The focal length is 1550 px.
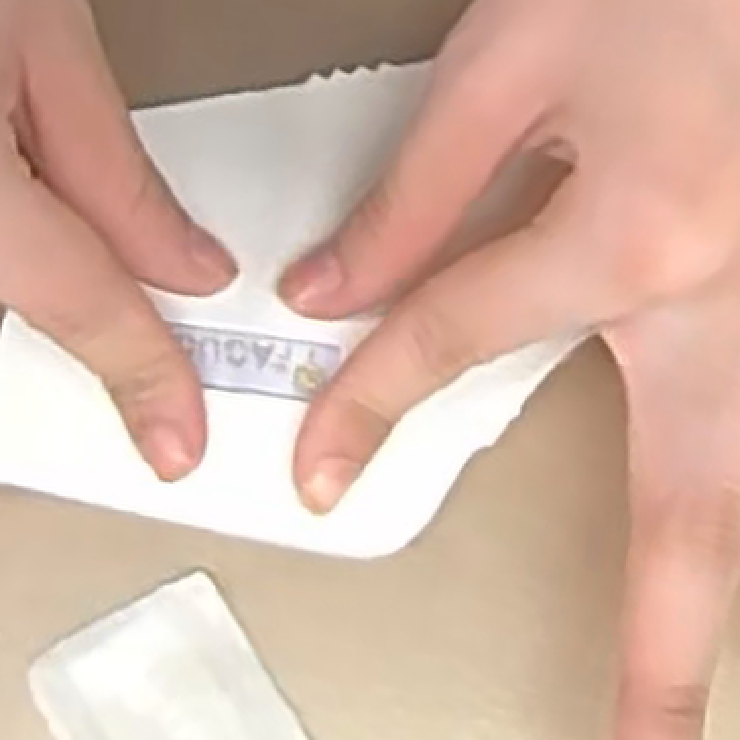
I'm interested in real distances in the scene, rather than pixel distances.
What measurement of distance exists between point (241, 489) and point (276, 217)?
5.2cm

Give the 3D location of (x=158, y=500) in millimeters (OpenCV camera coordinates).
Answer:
(-37, 23, 274)

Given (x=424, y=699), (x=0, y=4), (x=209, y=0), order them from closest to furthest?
(x=0, y=4), (x=424, y=699), (x=209, y=0)

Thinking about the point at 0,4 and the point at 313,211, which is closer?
the point at 0,4

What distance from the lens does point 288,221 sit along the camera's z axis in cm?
28.9

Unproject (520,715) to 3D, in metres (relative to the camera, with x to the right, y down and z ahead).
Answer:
(0.026, 0.060, 0.270)

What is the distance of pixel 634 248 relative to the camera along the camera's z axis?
0.779 ft

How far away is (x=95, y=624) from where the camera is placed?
0.269 metres

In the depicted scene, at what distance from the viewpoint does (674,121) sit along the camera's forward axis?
23.4 centimetres

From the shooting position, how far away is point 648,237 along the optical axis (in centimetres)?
23.5

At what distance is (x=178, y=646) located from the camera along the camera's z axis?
26.8 cm

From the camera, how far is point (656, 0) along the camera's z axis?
24.0 cm

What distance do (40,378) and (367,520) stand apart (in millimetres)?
63

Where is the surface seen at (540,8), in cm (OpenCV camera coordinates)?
(2.7, -5.8, 25.1)

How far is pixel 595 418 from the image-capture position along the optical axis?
284 mm

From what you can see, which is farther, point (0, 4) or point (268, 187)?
point (268, 187)

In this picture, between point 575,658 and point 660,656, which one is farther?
point 575,658

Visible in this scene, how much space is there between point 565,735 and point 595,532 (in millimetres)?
36

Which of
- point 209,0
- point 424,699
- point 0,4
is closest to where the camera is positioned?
point 0,4

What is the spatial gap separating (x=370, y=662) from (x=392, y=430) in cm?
4.1

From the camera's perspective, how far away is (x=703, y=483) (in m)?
0.240

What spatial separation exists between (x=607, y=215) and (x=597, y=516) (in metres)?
0.067

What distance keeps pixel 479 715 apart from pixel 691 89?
112 mm
